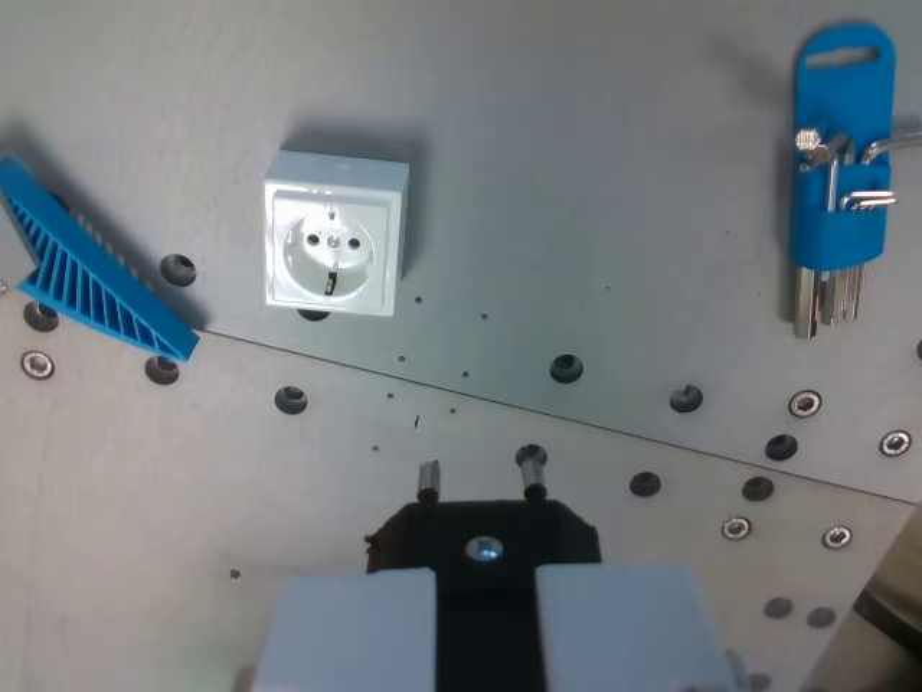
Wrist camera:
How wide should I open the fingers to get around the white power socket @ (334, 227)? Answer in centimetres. 6.0
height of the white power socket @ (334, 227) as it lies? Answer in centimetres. 5.1
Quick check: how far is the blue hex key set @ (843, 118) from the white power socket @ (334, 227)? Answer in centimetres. 24.2
